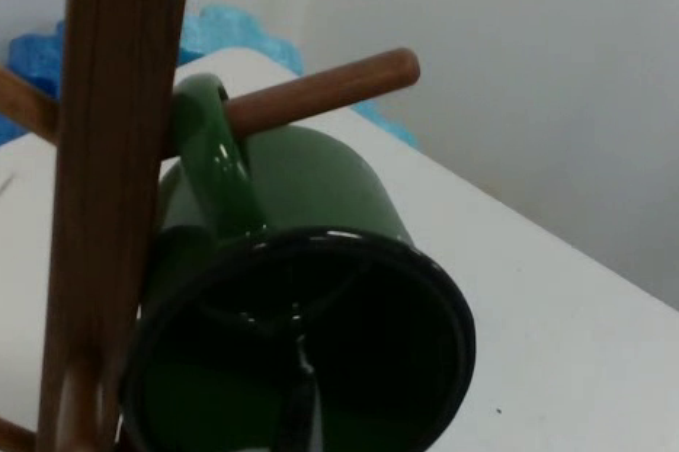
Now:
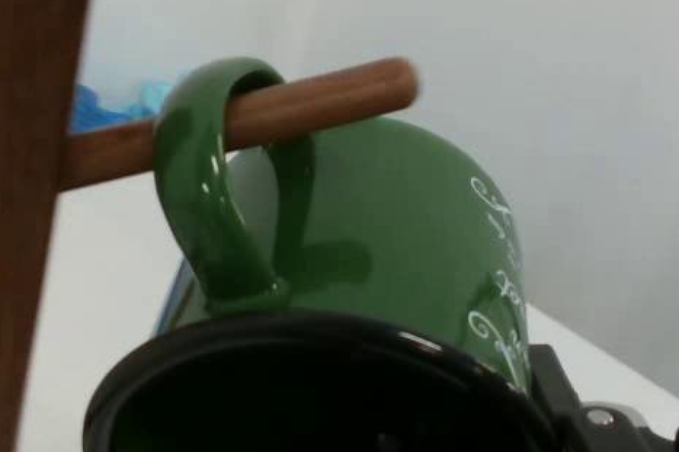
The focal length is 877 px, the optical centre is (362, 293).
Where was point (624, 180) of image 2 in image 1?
[626, 101]
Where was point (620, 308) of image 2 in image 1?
[622, 224]
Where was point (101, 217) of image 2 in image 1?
hidden
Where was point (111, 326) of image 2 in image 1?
hidden
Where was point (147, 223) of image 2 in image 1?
hidden
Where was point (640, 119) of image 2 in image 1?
[641, 41]
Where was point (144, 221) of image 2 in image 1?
hidden
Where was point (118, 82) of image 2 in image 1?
hidden
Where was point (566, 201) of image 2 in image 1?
[571, 122]
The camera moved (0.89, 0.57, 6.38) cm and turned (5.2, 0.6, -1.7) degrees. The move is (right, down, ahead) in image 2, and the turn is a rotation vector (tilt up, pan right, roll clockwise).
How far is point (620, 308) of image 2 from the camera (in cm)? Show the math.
In image 1: (622, 224)
Lens distortion: small
With the camera's turn undone = (622, 224) rotated by (-5.2, -0.6, 1.7) degrees = (612, 311)
Parallax in x = 612 − 620 = -8 px, too small to triangulate
Depth by eye ≈ 107.7 cm
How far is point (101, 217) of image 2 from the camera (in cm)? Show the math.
In image 1: hidden, so can't triangulate
Depth by eye ≈ 54.0 cm
